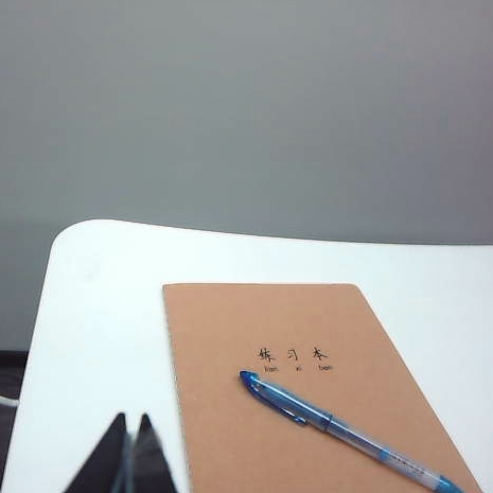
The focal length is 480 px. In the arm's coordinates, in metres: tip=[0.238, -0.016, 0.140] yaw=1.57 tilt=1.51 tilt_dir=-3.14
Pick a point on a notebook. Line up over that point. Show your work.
Notebook: at (253, 409)
Going straight down, the gripper lands: below the picture
Gap right in the picture ≈ 0.071 m
Gap up in the picture ≈ 0.154 m
Picture right, in the arm's axes = (cos(yaw), sin(yaw)) = (cos(1.57), sin(1.57)) = (0.001, 1.000)
Picture up, in the arm's axes = (-sin(yaw), cos(yaw)) = (-1.000, 0.001)
Move = gap right × picture right + gap up × picture up = 0.071 × (0.001, 1.000) + 0.154 × (-1.000, 0.001) = (-0.154, 0.071) m
Target = tip + move = (0.238, -0.016) + (-0.154, 0.071) = (0.084, 0.055) m
Distance to move = √((-0.154)² + 0.071²) = 0.170 m
Lined up already (within 0.02 m)? 0.170 ≥ 0.02, so no
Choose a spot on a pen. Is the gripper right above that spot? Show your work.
Pen: at (338, 430)
Going straight down, the gripper lands: below the picture
Gap right in the picture ≈ 0.124 m
Gap up in the picture ≈ 0.140 m
Picture right, in the arm's axes = (cos(yaw), sin(yaw)) = (cos(1.57), sin(1.57)) = (0.001, 1.000)
Picture up, in the arm's axes = (-sin(yaw), cos(yaw)) = (-1.000, 0.001)
Move = gap right × picture right + gap up × picture up = 0.124 × (0.001, 1.000) + 0.140 × (-1.000, 0.001) = (-0.140, 0.124) m
Target = tip + move = (0.238, -0.016) + (-0.140, 0.124) = (0.098, 0.108) m
Distance to move = √((-0.140)² + 0.124²) = 0.187 m
Lined up (within 0.02 m)? 0.187 ≥ 0.02, so no
